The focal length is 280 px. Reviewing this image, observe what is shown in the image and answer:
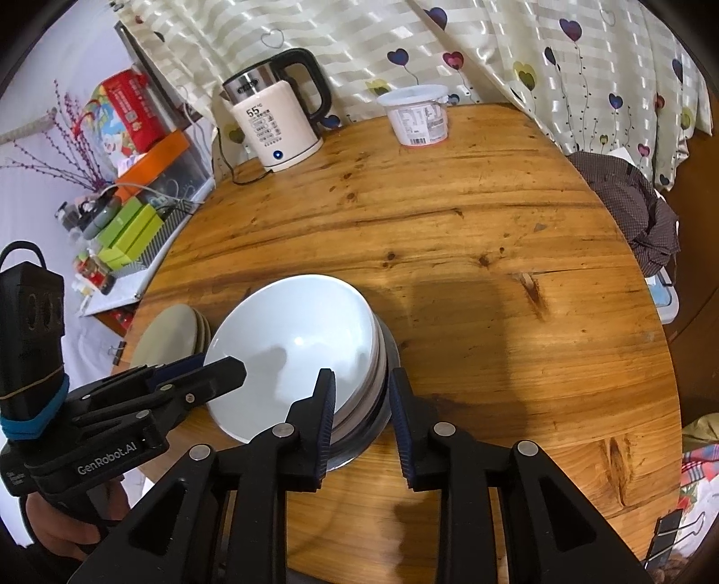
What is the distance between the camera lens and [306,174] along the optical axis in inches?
18.00

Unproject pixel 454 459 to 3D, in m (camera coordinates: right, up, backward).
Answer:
(0.026, -0.042, -0.063)

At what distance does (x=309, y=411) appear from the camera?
0.091m

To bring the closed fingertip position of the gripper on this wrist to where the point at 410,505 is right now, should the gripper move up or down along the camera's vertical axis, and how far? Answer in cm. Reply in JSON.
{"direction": "down", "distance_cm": 9.4}

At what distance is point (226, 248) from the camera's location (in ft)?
1.319

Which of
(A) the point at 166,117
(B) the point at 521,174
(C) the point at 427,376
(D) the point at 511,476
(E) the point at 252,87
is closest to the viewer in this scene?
(D) the point at 511,476

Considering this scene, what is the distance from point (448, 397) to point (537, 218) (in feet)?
0.678

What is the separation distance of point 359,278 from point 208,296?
225 millimetres

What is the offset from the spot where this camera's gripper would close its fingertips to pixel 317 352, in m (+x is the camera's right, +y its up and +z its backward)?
(-0.029, 0.005, -0.051)

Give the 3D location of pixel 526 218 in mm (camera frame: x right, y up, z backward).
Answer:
(175, 91, -240)

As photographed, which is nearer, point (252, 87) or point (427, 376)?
point (427, 376)

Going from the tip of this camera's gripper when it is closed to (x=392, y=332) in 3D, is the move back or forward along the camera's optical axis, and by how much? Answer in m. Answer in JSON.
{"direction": "forward", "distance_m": 0.093}

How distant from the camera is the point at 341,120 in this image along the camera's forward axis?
56.5 cm

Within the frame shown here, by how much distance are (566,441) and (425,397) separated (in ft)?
0.358

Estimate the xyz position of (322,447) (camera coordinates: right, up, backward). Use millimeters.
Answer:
(-11, -44, -77)

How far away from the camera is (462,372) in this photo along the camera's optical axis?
0.604 ft

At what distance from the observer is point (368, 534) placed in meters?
0.138

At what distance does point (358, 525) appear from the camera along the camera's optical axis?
14.4 cm

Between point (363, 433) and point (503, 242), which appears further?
point (503, 242)

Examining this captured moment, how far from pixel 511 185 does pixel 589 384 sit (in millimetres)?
243

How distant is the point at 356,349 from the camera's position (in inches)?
6.41

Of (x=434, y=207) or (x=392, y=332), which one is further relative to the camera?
(x=434, y=207)

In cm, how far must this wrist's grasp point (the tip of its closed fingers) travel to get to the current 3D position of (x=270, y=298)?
9.1

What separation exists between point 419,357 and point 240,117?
546 millimetres

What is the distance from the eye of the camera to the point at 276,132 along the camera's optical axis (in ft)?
1.477

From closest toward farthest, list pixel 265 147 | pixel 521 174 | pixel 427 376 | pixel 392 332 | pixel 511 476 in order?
pixel 511 476
pixel 427 376
pixel 392 332
pixel 521 174
pixel 265 147
